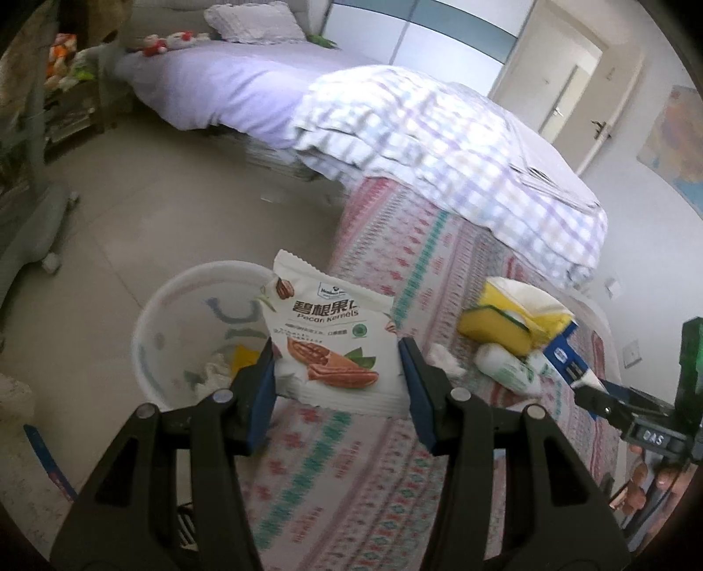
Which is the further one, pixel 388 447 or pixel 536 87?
pixel 536 87

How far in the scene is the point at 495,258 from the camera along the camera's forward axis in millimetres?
428

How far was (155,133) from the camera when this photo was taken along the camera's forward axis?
2.957ft

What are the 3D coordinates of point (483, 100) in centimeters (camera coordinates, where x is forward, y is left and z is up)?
(101.6, -72.5, 89.4)

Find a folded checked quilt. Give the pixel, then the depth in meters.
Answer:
(440,145), 0.423 meters

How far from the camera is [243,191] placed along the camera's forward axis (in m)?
0.81

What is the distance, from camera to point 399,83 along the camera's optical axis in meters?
0.43

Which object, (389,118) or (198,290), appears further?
(389,118)

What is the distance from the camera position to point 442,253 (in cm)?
38.8

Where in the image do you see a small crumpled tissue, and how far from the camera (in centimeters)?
(444,358), 25.9 centimeters

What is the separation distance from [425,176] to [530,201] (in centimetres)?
20.0

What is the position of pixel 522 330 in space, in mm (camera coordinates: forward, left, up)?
(256, -208, -61)

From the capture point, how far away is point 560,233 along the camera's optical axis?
36.5 centimetres

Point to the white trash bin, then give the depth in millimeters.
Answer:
(150,321), 230 millimeters

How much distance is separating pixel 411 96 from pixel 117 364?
0.80 meters

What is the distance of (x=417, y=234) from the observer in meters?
0.40

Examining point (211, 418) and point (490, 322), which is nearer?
point (211, 418)

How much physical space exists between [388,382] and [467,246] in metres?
0.39

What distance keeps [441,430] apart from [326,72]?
2.507 feet

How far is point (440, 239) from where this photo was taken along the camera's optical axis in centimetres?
40.9
